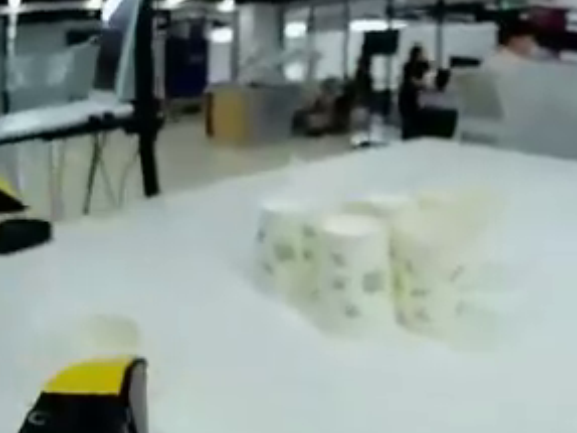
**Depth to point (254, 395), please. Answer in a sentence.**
The distance between the lens and point (254, 395) is 10.2 inches.

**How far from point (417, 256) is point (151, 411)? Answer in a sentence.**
Point (151, 411) and point (417, 256) sit about 8.3 inches from each other.

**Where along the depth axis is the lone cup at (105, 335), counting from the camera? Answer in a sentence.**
The lone cup at (105, 335) appears at a camera distance of 7.7 inches.

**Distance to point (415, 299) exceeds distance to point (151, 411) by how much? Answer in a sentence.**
With point (151, 411) set to zero depth, point (415, 299) sits at 2.5 inches.

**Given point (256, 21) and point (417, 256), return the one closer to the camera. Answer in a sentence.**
Of point (256, 21) and point (417, 256), nearest the camera position is point (417, 256).

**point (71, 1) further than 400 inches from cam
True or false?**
false

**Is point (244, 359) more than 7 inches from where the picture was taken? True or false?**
true

